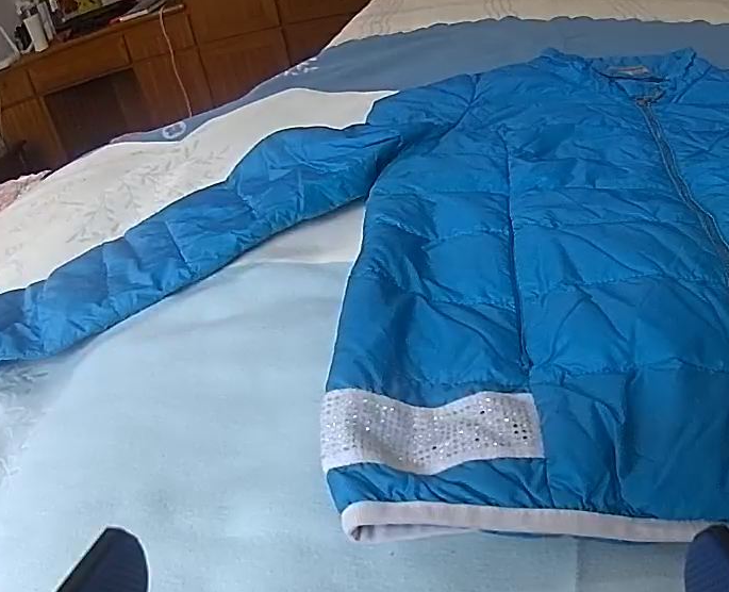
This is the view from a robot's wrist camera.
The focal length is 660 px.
Query: What depth would a depth sensor at the camera report for the spot at pixel (168, 283), in cm? No need to be exact. Number only.
Result: 47
Query: What depth would a depth sensor at the camera report for the spot at pixel (509, 12), in cm? No need to be exact. Number only.
Result: 98
Query: What depth would a depth sensor at the camera report for the spot at pixel (40, 229), in cm? No need to be exact. Number only.
Result: 64
Query: What depth would a depth sensor at the camera report for the spot at pixel (315, 91), in cm? No need to be exact. Number only.
Result: 74
Query: What depth would a depth sensor at the camera report for the spot at pixel (718, 196), in cm? No need to be exact. Number only.
Result: 39
Query: What depth would a depth sensor at the camera report for the spot at pixel (491, 210), in cm? No need to be exact. Number only.
Result: 42
Query: How far is the spot at pixel (516, 95) located from the spot at pixel (718, 196), in cm? No need to be exact. Number only.
Result: 26
Query: Compute the depth of the spot at pixel (516, 95) in camera coordinates. Measure in cm. No need to be exact. Number only.
Result: 59
